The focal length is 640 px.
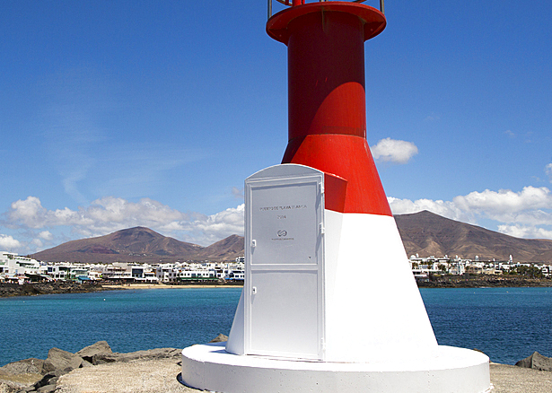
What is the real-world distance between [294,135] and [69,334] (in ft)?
89.6

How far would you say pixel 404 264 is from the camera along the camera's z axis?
8.07m

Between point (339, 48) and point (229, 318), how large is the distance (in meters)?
37.6

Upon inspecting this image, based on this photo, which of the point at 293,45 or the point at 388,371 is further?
the point at 293,45

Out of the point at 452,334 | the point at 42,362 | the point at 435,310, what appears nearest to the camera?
the point at 42,362

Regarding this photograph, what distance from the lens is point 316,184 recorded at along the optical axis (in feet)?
24.8

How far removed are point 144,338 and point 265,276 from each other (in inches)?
912

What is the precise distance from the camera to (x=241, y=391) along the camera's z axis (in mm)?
7102

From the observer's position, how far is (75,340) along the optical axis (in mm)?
28877

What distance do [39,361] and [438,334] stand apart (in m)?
22.2

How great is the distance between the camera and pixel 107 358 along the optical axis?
38.1ft

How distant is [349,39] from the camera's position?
8.36 m

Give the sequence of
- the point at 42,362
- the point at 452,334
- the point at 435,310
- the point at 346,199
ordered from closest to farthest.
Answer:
the point at 346,199 < the point at 42,362 < the point at 452,334 < the point at 435,310

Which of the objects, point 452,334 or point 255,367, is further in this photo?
point 452,334

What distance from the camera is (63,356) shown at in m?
12.6

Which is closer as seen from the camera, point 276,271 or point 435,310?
point 276,271

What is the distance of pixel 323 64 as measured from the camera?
324 inches

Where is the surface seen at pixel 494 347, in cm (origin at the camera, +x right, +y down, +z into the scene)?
(853, 589, 2500)

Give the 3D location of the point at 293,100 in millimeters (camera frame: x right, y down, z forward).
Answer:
(232, -1306, 8534)

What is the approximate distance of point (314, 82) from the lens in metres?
8.27

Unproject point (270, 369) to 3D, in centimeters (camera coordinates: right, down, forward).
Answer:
(-6, 185, 690)

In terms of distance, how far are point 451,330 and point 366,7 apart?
27.7 metres

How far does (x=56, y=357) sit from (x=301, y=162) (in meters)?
7.09
